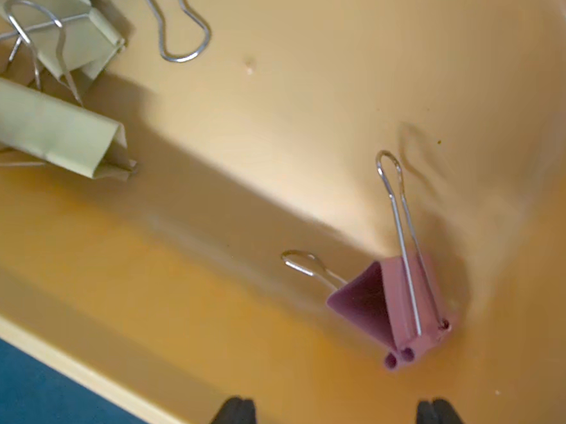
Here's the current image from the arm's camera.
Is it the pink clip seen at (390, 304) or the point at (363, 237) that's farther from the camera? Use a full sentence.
Comparing how far the pink clip seen at (390, 304) and the point at (363, 237) are from the camera, the farther is the point at (363, 237).

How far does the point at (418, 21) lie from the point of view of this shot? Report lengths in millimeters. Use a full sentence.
From the lens, the point at (418, 21) is about 143 millimeters away.

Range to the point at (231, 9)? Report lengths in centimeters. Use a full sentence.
From the lens, the point at (231, 9) is about 15.5 centimeters away.

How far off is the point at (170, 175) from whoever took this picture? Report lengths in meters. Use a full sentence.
From the lens, the point at (170, 175) is about 0.175 meters away.

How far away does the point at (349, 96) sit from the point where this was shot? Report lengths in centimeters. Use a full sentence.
Seen from the camera, the point at (349, 96) lies at a depth of 15.3 centimeters.

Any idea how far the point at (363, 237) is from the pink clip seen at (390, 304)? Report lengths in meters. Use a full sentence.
The point at (363, 237) and the pink clip seen at (390, 304) are 0.030 meters apart.

